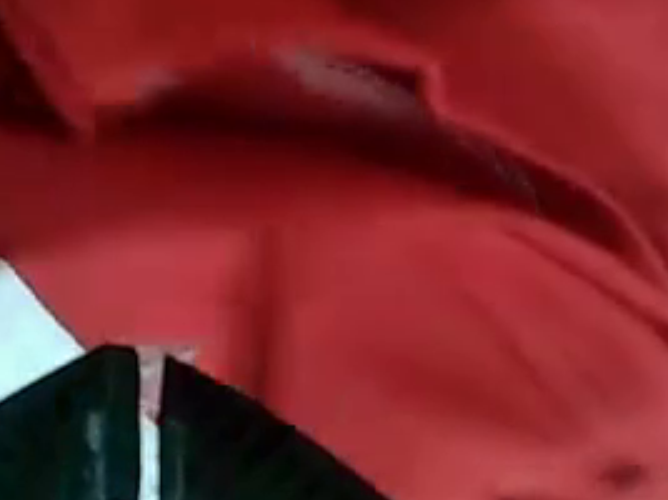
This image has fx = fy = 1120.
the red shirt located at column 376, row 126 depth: 165 millimetres
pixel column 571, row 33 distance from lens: 155 millimetres
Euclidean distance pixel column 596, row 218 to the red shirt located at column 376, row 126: 34 millimetres
